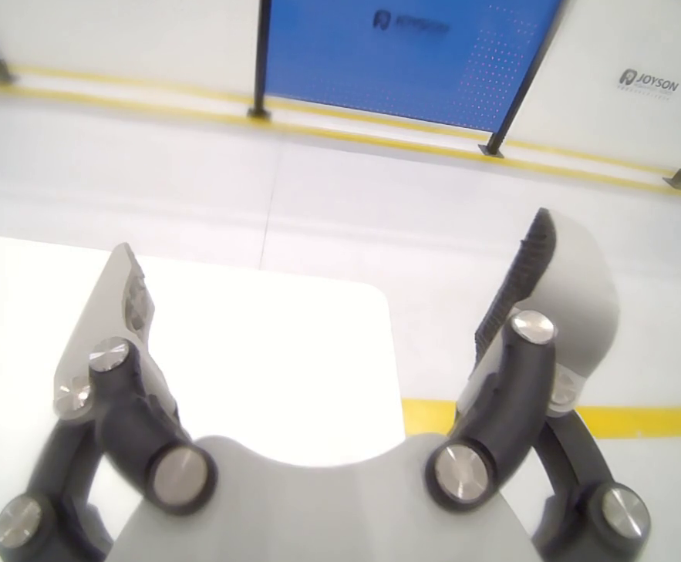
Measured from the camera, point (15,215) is one hundred twenty-eight centimetres away.
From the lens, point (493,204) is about one hundred eighty-one centimetres away.
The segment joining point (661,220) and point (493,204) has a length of one hundred seven centimetres.
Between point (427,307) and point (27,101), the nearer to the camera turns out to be point (427,307).
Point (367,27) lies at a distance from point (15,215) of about one hundred seventy-six centimetres.
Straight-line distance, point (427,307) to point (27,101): two hundred nineteen centimetres.
